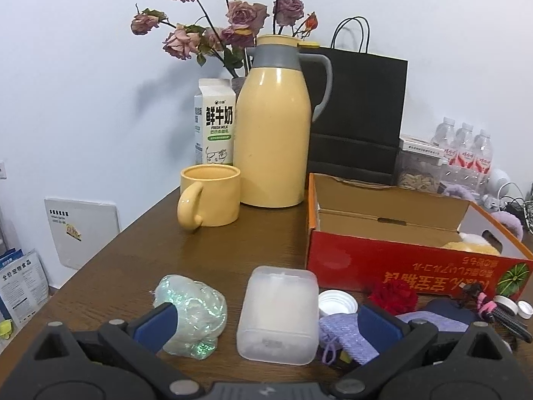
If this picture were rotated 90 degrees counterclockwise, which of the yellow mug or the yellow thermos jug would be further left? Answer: the yellow thermos jug
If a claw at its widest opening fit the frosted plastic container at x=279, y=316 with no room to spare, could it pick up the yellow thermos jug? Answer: no
